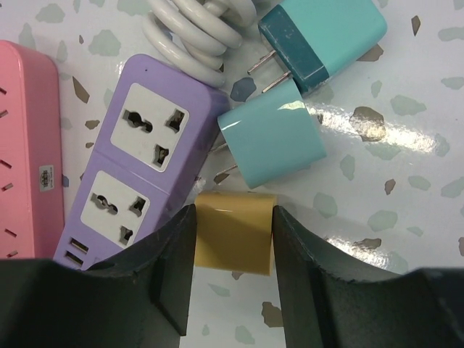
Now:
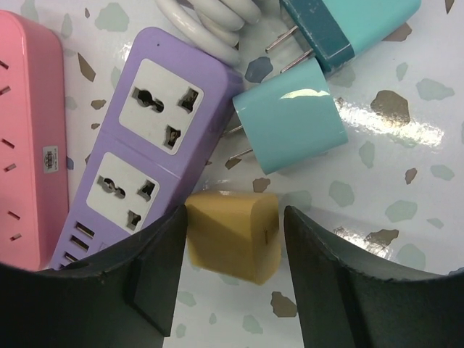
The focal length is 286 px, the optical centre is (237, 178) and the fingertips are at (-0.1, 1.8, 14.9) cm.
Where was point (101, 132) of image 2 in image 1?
[94, 151]
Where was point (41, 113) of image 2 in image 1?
[37, 134]
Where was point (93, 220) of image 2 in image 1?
[87, 235]
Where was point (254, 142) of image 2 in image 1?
[238, 159]
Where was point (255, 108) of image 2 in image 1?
[239, 126]
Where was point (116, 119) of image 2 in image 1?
[108, 140]
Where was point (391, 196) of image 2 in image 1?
[373, 206]
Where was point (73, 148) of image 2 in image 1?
[68, 167]
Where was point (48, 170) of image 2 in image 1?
[44, 188]
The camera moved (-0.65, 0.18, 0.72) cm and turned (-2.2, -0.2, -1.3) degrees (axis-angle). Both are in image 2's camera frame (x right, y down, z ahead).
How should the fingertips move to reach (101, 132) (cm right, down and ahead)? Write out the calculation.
In image 1: (94, 151)
Lens distortion: small
Corrected for the turn = (94, 151) rotated by (2.2, 0.2, 1.3) degrees = (95, 137)
Disparity in x = 95 - 101 = -6 px, too small to triangulate
Depth by eye ≈ 14.1 cm
Right of the camera = (x - centre x) * depth / focal length = (101 - 237) * 14.1 / 286 = -6.7 cm
Down from the camera = (y - centre y) * depth / focal length = (132 - 178) * 14.1 / 286 = -2.3 cm
From the fingertips = (right, down, depth) - fingertips = (-6.7, -2.3, 14.1) - (-0.1, 1.8, 14.9) = (-6.6, -4.1, -0.8) cm
Would closing now pinch that exact spot? no
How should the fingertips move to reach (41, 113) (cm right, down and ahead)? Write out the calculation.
In image 1: (37, 134)
Lens distortion: small
Corrected for the turn = (37, 134) rotated by (2.2, 0.2, 1.3) degrees = (38, 118)
Disparity in y = 118 - 113 = 5 px, too small to triangulate
Depth by eye ≈ 16.0 cm
Right of the camera = (x - centre x) * depth / focal length = (41 - 237) * 16.0 / 286 = -11.0 cm
Down from the camera = (y - centre y) * depth / focal length = (113 - 178) * 16.0 / 286 = -3.6 cm
From the fingertips = (right, down, depth) - fingertips = (-11.0, -3.6, 16.0) - (-0.1, 1.8, 14.9) = (-10.9, -5.4, 1.1) cm
Would closing now pinch that exact spot? no
